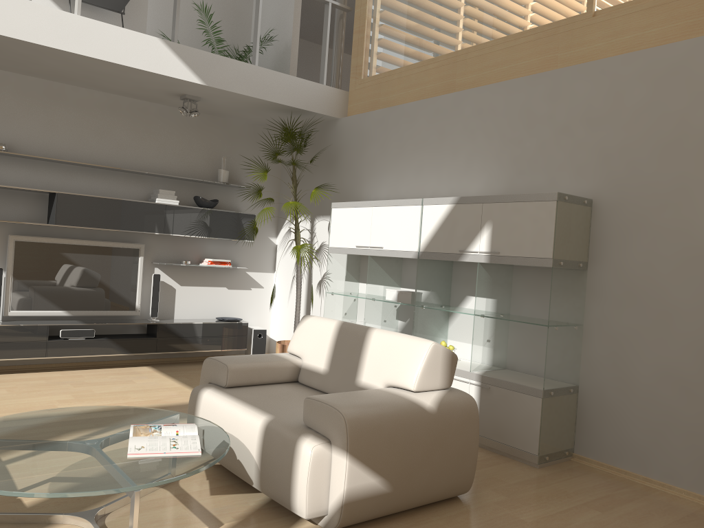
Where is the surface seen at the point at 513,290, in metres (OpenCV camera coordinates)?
(1.21, 0.20, 4.56)

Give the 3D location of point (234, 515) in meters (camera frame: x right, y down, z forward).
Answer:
(-0.56, 1.19, 2.88)

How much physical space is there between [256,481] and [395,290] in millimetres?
2453

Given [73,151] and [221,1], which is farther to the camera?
[221,1]

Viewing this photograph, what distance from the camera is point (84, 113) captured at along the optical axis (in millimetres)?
5881

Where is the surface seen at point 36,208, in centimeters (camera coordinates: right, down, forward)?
(-293, -51, 566)

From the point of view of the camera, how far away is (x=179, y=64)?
5302mm

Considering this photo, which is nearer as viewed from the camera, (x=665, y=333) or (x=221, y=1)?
(x=665, y=333)

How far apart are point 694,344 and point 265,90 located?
421 centimetres

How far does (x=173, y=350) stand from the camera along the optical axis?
624 cm

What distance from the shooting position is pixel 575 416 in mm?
4090

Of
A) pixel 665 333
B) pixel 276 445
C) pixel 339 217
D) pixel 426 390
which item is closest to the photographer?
pixel 276 445

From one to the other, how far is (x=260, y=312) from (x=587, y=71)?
4463 mm

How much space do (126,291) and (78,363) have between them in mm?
820

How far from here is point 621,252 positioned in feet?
12.9

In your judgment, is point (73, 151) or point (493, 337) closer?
point (493, 337)

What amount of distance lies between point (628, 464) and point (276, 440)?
232 centimetres

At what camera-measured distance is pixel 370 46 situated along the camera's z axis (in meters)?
6.22

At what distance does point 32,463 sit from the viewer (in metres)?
2.37

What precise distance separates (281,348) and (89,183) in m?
2.49

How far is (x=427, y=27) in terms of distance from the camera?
18.3ft

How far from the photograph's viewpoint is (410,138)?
552 cm

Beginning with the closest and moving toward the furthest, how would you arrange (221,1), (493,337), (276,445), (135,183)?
(276,445) < (493,337) < (135,183) < (221,1)
